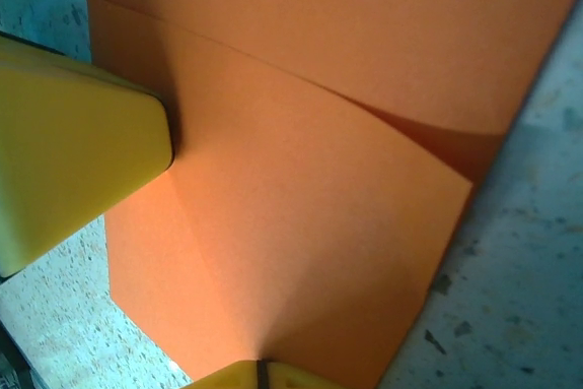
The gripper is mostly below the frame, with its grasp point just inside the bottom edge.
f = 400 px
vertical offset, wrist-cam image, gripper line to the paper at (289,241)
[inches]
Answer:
Up 1.5 inches.
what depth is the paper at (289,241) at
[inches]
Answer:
Around 2.9 inches.
